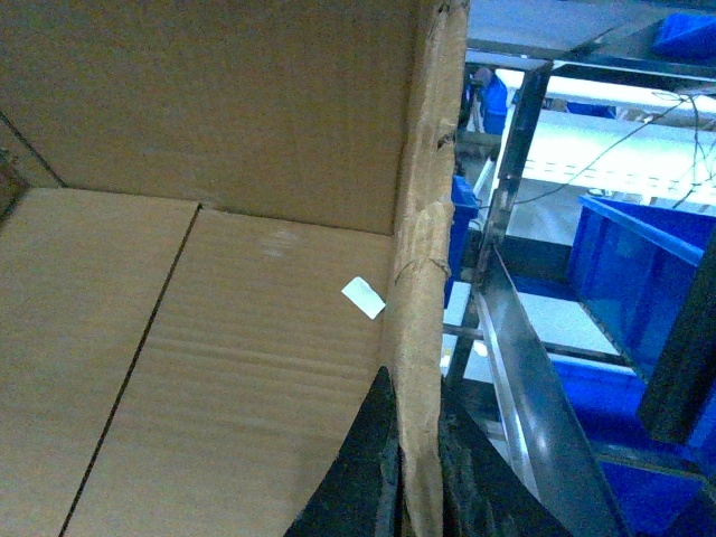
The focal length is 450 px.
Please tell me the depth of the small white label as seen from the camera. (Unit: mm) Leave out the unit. 295
